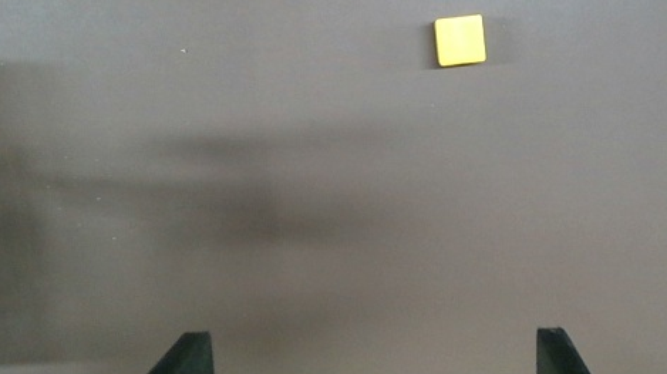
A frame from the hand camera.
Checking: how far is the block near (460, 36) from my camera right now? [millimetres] The block near (460, 36) sits about 598 mm away.
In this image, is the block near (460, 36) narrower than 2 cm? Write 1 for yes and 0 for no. 0
